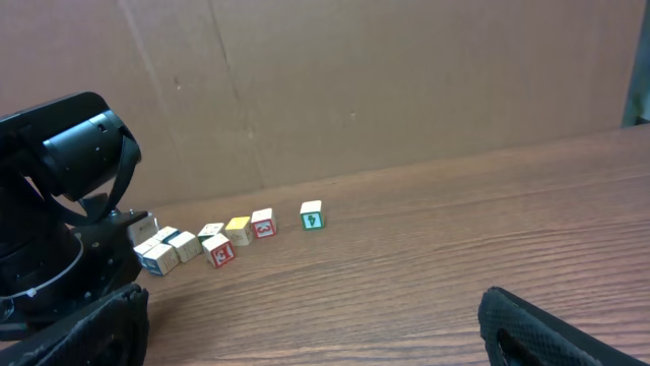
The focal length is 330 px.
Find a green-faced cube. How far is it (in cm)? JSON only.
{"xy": [312, 219], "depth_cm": 47.5}
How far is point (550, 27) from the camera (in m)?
0.524
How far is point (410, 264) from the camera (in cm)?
37.6
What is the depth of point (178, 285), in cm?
42.7
